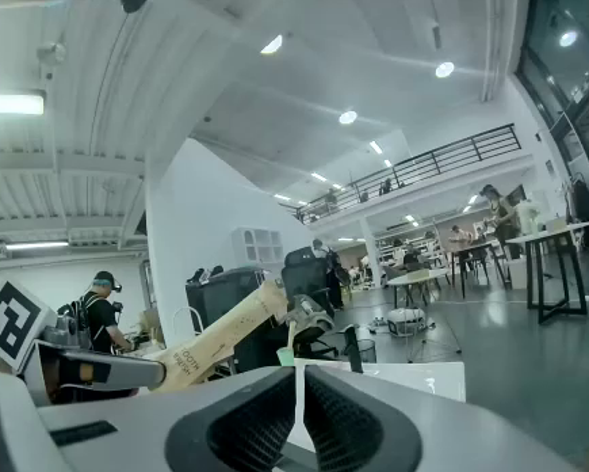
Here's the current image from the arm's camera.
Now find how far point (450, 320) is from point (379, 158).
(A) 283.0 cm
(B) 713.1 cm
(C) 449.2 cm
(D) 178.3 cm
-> (B)
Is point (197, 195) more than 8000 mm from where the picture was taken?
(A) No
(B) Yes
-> (A)
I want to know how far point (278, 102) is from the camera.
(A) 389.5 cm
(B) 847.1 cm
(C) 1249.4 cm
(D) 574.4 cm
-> (D)
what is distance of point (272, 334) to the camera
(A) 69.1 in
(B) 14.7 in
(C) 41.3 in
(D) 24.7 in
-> (A)
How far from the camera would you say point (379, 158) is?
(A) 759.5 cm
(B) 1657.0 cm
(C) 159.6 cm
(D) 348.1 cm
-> (A)
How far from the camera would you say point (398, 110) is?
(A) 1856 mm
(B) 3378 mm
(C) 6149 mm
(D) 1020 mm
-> (C)
